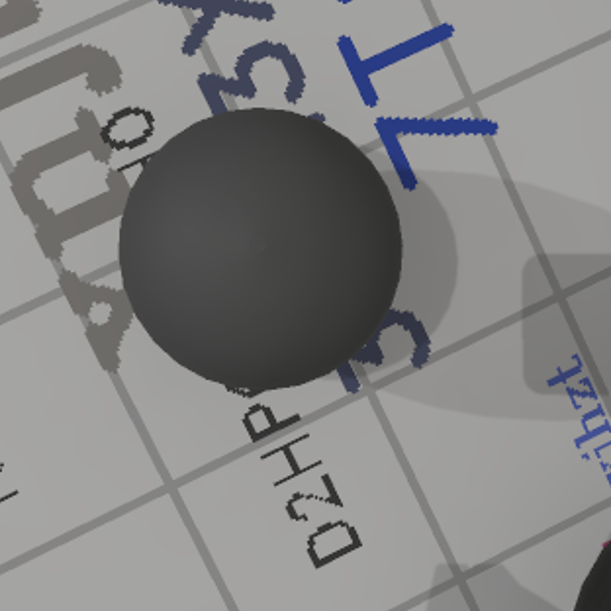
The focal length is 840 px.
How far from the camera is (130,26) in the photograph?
14.0 cm

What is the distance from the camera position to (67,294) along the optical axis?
14.1cm

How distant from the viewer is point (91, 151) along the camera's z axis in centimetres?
14.1

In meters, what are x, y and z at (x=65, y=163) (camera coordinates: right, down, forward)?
(-0.039, -0.023, 0.141)

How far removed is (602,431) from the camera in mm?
143

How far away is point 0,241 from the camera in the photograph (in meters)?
0.141

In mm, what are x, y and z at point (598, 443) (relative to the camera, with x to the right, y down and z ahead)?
(51, 24, 143)

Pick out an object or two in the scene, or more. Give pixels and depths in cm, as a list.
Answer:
- ball (261, 249): 10.2 cm

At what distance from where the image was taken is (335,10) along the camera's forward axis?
140 mm

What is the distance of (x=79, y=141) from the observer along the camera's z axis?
0.141 meters

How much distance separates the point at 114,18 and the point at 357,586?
10.3 centimetres

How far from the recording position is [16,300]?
0.141 m
